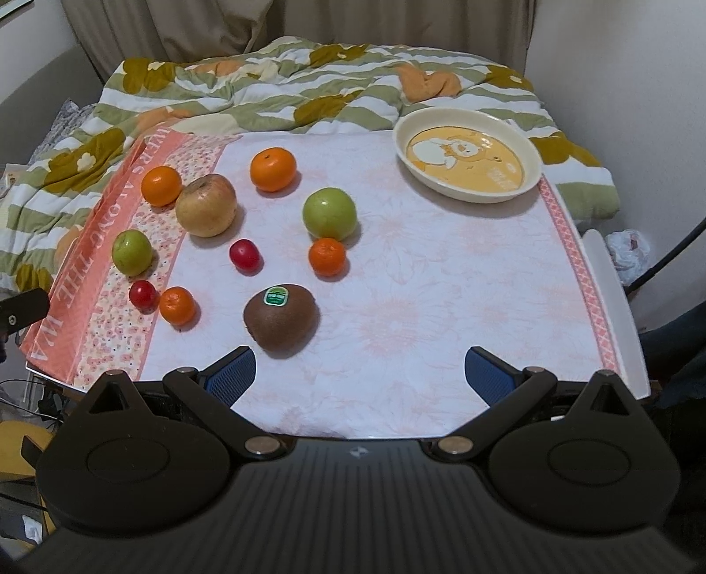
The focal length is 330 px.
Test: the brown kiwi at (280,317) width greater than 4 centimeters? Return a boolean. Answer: true
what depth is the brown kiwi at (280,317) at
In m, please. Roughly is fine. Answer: about 0.26 meters
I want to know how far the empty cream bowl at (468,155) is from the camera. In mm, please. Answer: about 417 millimeters
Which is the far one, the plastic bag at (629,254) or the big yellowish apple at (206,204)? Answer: the plastic bag
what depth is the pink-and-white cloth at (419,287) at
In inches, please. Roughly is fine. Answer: about 12 inches
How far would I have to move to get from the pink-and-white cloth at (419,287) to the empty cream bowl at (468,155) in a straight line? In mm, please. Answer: about 225 millimeters
